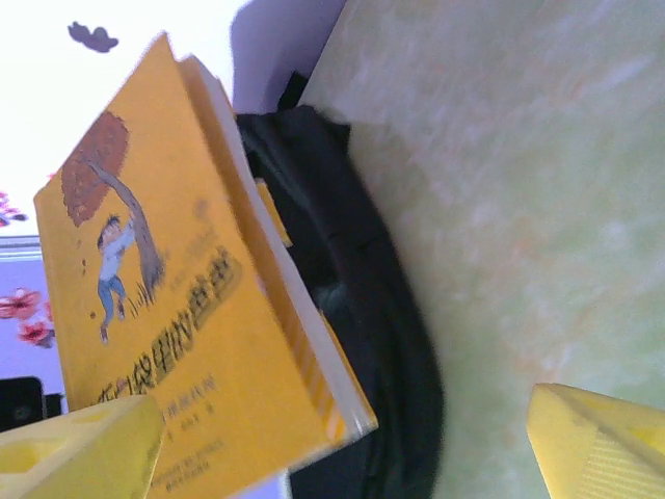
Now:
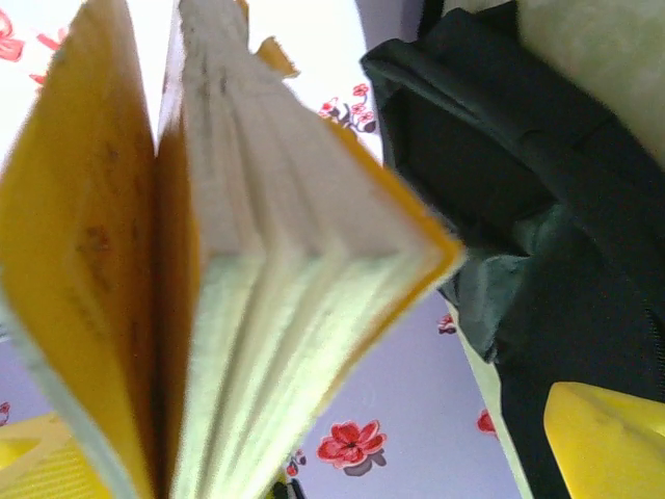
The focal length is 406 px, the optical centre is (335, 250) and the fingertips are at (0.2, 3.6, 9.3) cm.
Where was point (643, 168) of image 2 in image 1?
[395, 271]
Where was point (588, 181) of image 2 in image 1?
[361, 275]
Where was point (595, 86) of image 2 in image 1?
[381, 208]
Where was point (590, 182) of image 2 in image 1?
[362, 276]
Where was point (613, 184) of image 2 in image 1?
[374, 281]
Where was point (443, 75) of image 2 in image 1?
[285, 156]
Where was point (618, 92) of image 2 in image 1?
[392, 218]
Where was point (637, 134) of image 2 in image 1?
[397, 247]
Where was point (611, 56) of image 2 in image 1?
[392, 195]
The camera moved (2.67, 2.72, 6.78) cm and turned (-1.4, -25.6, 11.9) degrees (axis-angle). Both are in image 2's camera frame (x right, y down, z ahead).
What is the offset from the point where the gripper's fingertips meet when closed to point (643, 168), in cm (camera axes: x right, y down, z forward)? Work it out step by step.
In image 1: (395, 271)
Lens distortion: small
With the camera's turn undone = (395, 271) rotated by (1.4, 25.6, -11.9) degrees = (610, 227)
Parallax in y = 227 − 168 = 59 px
Pixels from centre = 227 − 250 = -23 px
Depth = (focal length × move down − pixels from centre × move ahead) ÷ parallax = (406 × 2.72 − (-23) × 6.78) ÷ 59 = (1104.32 − (-155.94)) ÷ 59 = 1260.26 ÷ 59 = 21.4 cm
Right of the camera ≈ 16.5 cm
Down from the camera ≈ -4.3 cm
From the fingertips = (right, down, depth) − fingertips = (16.5, -4.3, 21.4) − (0.2, 3.6, 9.3) = (16.3, -7.9, 12.1) cm
Between the fingers? no
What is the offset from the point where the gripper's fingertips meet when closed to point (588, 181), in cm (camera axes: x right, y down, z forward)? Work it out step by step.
In image 1: (361, 275)
Lens distortion: small
With the camera's turn undone = (361, 275) rotated by (1.4, 25.6, -11.9) degrees = (565, 240)
Parallax in y = 240 − 181 = 59 px
Pixels from centre = 240 − 250 = -10 px
Depth = (focal length × move down − pixels from centre × move ahead) ÷ parallax = (406 × 2.72 − (-10) × 6.78) ÷ 59 = (1104.32 − (-67.8)) ÷ 59 = 1172.12 ÷ 59 = 19.9 cm
Right of the camera ≈ 12.6 cm
Down from the camera ≈ -3.4 cm
From the fingertips = (right, down, depth) − fingertips = (12.6, -3.4, 19.9) − (0.2, 3.6, 9.3) = (12.4, -7.0, 10.6) cm
Between the fingers? no
